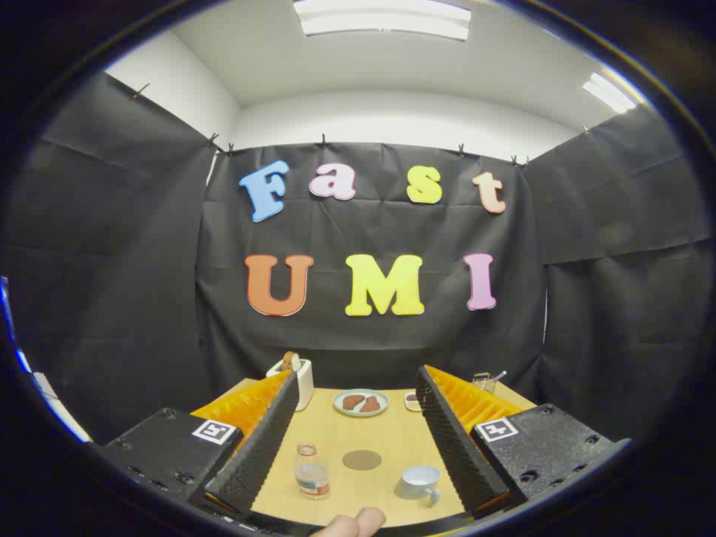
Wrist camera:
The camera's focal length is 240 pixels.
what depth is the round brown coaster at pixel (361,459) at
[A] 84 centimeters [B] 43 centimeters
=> [B]
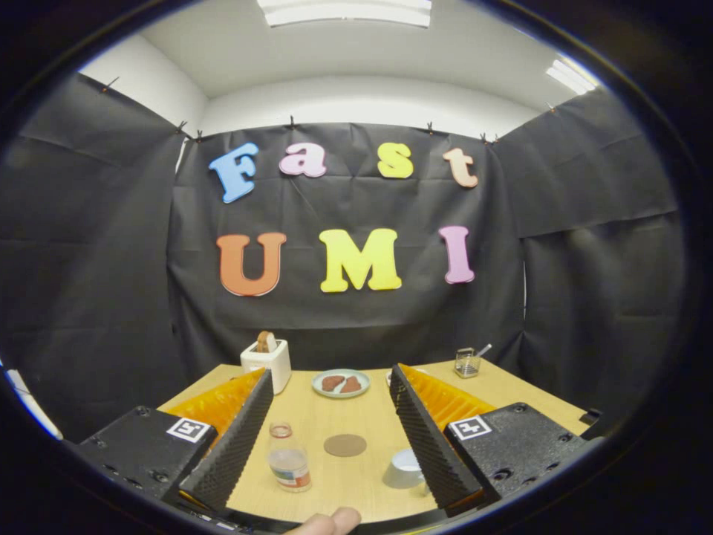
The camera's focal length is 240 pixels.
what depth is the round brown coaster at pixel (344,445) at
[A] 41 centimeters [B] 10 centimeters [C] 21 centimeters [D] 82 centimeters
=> [A]
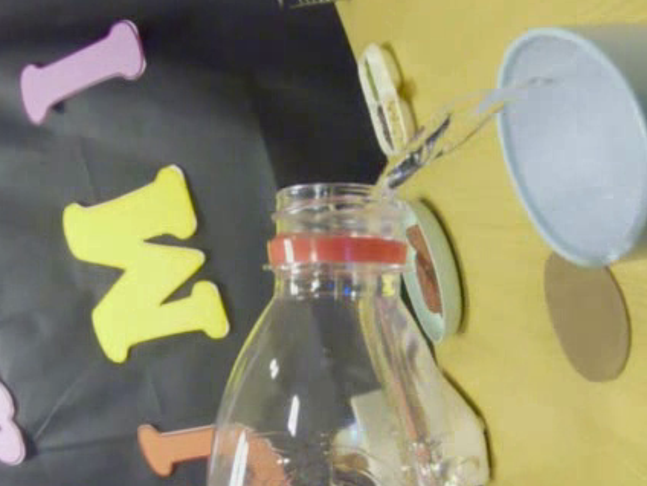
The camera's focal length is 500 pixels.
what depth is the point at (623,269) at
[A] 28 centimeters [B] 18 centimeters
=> [A]
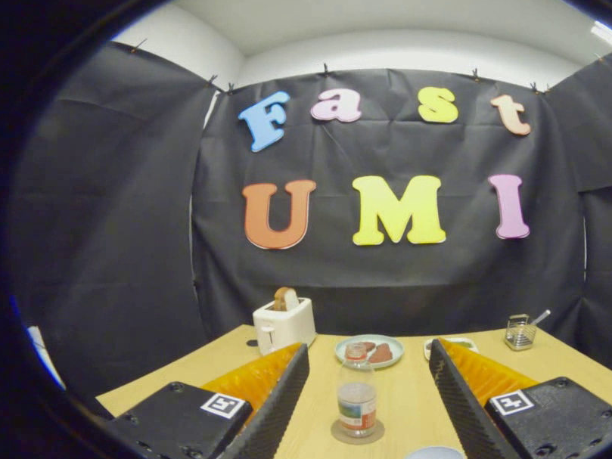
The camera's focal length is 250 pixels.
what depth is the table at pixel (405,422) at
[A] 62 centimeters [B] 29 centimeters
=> [B]
